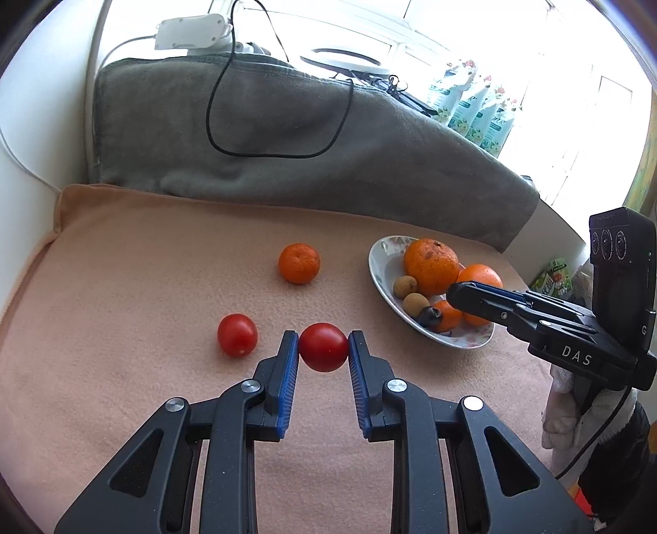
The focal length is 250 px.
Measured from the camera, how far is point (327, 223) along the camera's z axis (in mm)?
338

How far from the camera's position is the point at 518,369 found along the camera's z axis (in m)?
0.237

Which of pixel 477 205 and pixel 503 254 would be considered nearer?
pixel 477 205

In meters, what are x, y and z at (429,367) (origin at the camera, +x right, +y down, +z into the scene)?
(0.101, 0.091, 0.216)

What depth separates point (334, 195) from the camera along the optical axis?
32.3 centimetres

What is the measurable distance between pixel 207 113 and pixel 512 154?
76.4 centimetres

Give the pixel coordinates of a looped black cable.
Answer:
(279, 155)

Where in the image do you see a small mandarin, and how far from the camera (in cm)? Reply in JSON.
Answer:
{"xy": [299, 263], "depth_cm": 23.8}

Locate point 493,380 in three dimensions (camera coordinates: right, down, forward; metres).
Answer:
(0.189, 0.120, 0.217)

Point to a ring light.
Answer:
(345,60)

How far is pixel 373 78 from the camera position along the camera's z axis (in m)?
0.391

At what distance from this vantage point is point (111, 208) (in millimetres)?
230

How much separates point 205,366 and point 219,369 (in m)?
0.010

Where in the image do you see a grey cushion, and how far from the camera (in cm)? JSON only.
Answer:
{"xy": [267, 135], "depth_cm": 25.7}

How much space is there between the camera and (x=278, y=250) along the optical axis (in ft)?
0.917

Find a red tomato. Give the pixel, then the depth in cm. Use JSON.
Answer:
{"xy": [323, 347], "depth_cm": 11.0}

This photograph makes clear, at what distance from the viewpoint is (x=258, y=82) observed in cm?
20.7

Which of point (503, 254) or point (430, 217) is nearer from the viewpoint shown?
point (430, 217)

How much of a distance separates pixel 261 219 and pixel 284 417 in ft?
0.896

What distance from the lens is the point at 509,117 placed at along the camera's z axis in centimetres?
42.2

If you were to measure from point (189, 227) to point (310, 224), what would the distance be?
15.3 cm

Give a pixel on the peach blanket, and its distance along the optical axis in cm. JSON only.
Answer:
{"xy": [144, 267], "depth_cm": 20.2}
